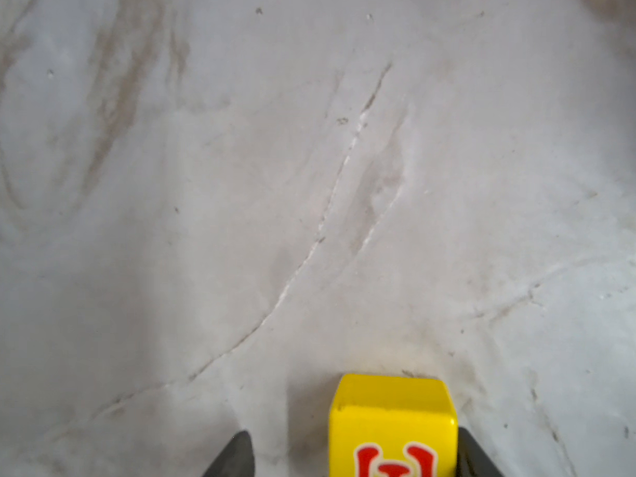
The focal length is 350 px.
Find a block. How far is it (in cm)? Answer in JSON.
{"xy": [392, 418], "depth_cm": 7.5}
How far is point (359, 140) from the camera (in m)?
0.092
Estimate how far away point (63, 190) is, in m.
0.101
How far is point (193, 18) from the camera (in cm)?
9.4
